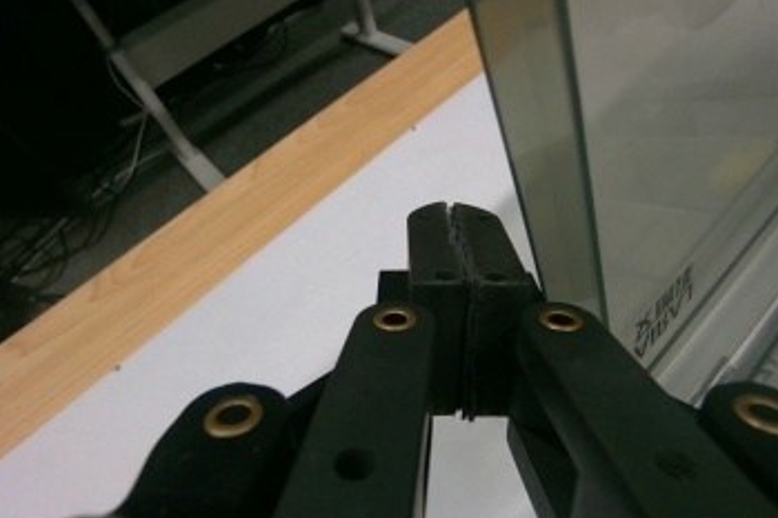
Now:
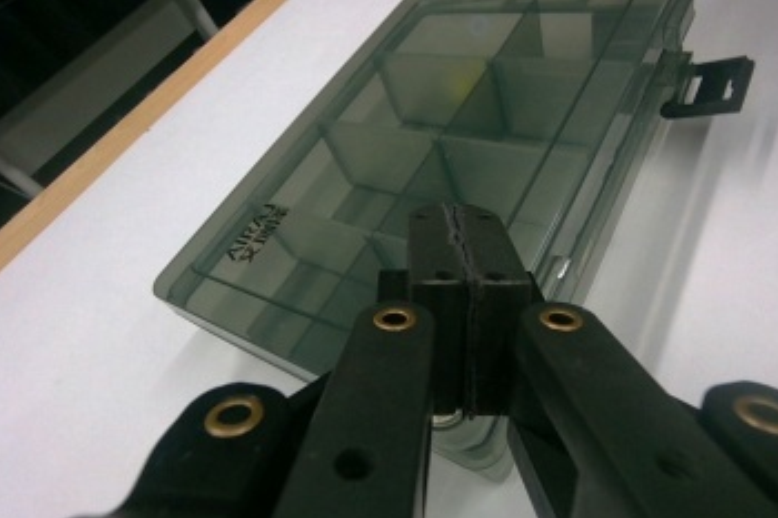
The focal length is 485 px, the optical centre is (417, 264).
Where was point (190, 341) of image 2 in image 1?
hidden
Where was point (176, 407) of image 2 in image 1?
out of view
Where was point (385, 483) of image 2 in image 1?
on the gripper
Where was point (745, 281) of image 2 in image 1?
out of view
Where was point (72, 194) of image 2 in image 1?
[294, 176]
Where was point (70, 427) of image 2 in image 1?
out of view
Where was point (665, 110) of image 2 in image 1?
out of view
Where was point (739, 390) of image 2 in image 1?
on the gripper
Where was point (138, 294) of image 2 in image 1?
hidden
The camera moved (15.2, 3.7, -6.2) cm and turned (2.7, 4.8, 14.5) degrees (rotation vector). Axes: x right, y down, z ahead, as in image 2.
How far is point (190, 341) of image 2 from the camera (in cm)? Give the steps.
Same point in image 1: hidden, so can't triangulate
Depth ≈ 21.9 cm
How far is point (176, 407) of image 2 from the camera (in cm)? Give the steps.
Same point in image 1: out of view, so can't triangulate
Depth ≈ 20.0 cm
